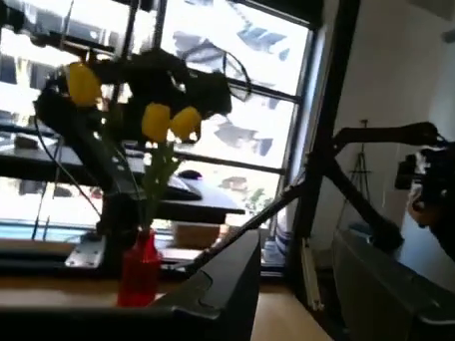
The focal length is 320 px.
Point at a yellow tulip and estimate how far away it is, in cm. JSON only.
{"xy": [156, 119], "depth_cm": 43.6}
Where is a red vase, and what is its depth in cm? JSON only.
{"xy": [143, 258], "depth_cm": 49.7}
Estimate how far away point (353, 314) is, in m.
0.082
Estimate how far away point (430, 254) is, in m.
2.882
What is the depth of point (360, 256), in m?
0.079
